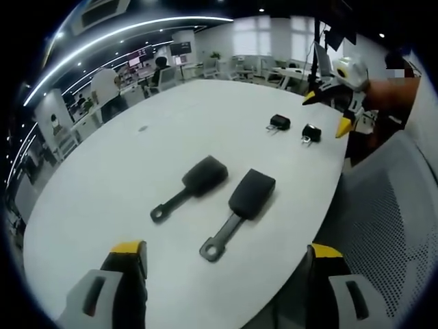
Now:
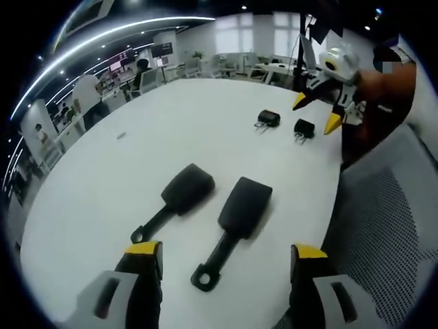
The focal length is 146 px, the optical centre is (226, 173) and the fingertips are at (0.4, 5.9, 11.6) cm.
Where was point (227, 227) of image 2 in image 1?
[235, 209]
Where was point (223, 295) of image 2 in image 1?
[227, 267]
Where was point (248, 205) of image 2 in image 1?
[254, 192]
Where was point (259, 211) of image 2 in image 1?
[263, 198]
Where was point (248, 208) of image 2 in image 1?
[254, 194]
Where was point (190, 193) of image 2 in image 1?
[207, 179]
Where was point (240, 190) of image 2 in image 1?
[249, 179]
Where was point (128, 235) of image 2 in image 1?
[147, 213]
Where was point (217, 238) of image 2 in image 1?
[226, 218]
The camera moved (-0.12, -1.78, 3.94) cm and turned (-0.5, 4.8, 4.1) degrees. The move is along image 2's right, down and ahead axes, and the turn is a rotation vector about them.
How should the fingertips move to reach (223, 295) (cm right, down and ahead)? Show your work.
Match in image 1: (227, 267)
Lens distortion: too large to triangulate
Depth by eye: about 12.4 cm
Right of the camera: about -0.3 cm
Down from the camera: about 13.9 cm
Offset = (right, down, depth) - fingertips = (-0.3, 13.9, 12.4) - (0.4, 5.9, 11.6) = (-0.7, 8.0, 0.8) cm
Between the fingers? no
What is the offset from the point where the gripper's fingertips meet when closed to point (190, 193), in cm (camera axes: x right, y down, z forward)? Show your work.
Match in image 1: (207, 179)
Lens distortion: too large to triangulate
Depth by eye: about 19.8 cm
Right of the camera = (x - centre x) * depth / focal length = (190 - 226) * 19.8 / 146 = -4.9 cm
Down from the camera = (y - centre y) * depth / focal length = (193 - 173) * 19.8 / 146 = 2.7 cm
Offset = (right, down, depth) - fingertips = (-4.9, 2.7, 19.8) - (0.4, 5.9, 11.6) = (-5.3, -3.2, 8.2) cm
Between the fingers? no
